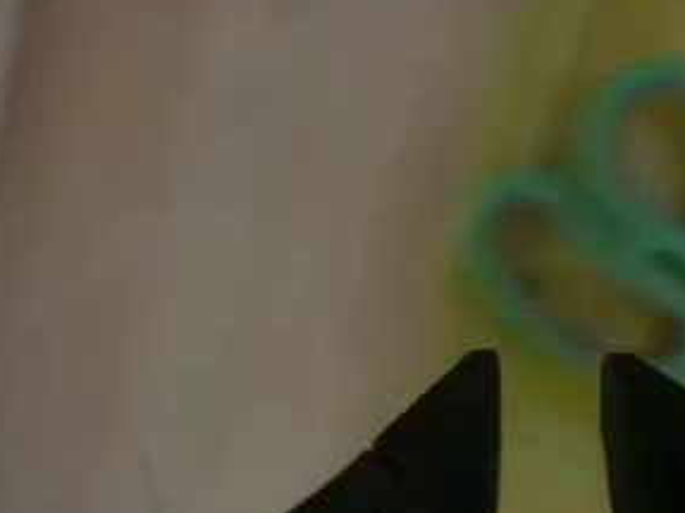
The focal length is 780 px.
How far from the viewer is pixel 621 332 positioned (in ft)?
0.605

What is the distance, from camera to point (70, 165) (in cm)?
20.1

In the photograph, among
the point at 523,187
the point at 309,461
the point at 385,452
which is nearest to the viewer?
the point at 385,452

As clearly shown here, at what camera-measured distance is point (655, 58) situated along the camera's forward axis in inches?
7.12

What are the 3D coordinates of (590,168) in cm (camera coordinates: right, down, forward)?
(6.0, -2.1, 17.9)

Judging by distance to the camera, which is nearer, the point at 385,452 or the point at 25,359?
the point at 385,452

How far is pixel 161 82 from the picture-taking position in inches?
7.72

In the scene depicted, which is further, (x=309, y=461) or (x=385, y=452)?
(x=309, y=461)

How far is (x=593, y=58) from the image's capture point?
0.183m

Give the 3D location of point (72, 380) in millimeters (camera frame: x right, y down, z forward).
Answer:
(-65, 31, 208)

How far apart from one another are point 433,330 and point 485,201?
3.6 cm

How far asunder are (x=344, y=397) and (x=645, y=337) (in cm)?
7.8

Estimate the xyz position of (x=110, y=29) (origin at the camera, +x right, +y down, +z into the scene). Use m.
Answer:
(-0.053, -0.054, 0.196)

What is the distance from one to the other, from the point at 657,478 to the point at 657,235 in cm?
11.0

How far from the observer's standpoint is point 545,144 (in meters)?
0.186

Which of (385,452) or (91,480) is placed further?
(91,480)

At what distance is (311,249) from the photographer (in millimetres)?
198

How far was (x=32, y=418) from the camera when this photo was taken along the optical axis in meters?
0.209

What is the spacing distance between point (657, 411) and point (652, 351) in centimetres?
11.5

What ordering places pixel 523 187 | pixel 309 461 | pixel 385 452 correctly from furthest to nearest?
pixel 309 461 > pixel 523 187 > pixel 385 452

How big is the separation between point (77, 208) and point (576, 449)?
137 mm

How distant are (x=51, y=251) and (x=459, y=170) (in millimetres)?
102

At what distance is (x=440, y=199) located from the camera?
0.629ft
